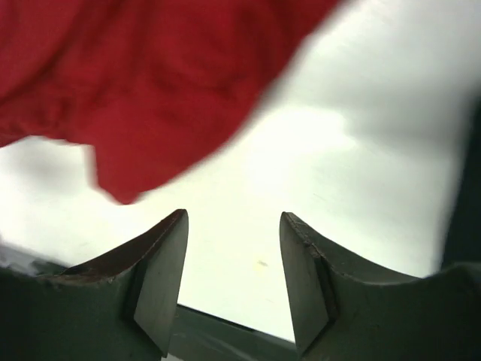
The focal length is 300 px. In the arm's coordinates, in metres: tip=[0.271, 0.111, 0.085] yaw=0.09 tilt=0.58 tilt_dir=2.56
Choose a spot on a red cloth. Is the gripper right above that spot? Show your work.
Red cloth: pixel (151, 82)
Going straight down, the gripper lands at: (286, 155)
Error right in the picture ≈ -0.113 m
Error up in the picture ≈ 0.041 m
Picture right, in the arm's axes = (cos(yaw), sin(yaw)) = (cos(0.09), sin(0.09)) = (0.996, 0.090)
Picture up, in the arm's axes = (-sin(yaw), cos(yaw)) = (-0.090, 0.996)
Move = error right * picture right + error up * picture up = -0.113 * (0.996, 0.090) + 0.041 * (-0.090, 0.996) = (-0.116, 0.031) m
New position = tip + move = (0.271, 0.111) + (-0.116, 0.031) = (0.155, 0.142) m
Distance to move = sqrt((-0.116)^2 + 0.031^2) = 0.120 m
Lined up (within 0.02 m)? 0.120 >= 0.02, so no
